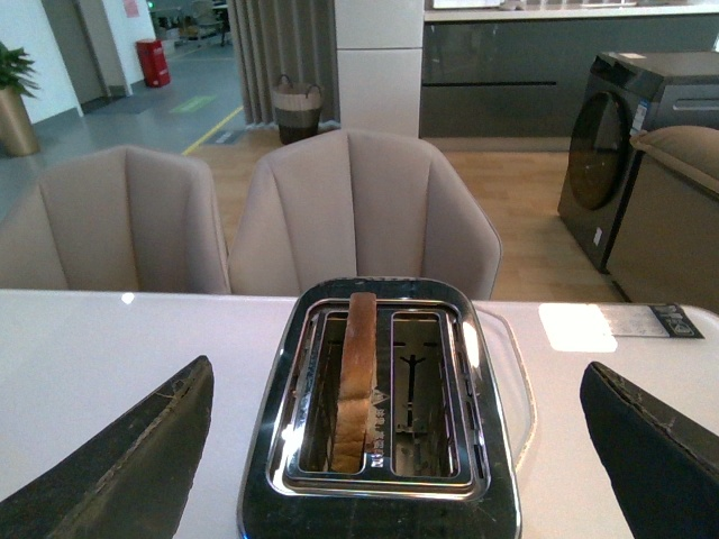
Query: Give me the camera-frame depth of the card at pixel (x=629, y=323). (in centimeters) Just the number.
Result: 63.8
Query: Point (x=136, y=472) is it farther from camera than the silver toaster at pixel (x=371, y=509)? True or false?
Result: false
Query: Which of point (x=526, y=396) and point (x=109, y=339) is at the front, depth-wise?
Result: point (x=526, y=396)
